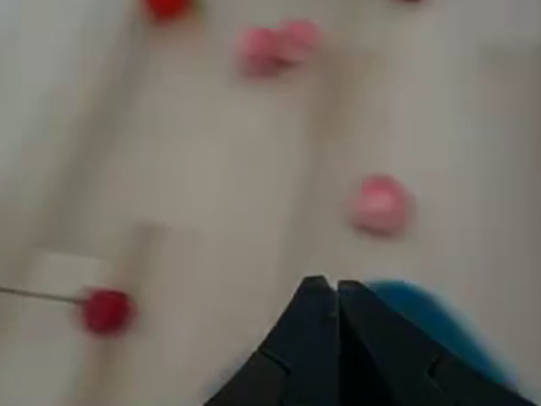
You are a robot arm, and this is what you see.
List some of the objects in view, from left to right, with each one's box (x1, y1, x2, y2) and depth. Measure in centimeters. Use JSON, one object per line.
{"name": "red cherry", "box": [78, 289, 135, 335], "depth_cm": 28.0}
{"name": "pink ball", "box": [236, 27, 280, 76], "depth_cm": 33.6}
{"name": "pink ball", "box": [278, 18, 321, 64], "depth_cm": 34.3}
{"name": "pink ball", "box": [349, 174, 412, 236], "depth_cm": 28.9}

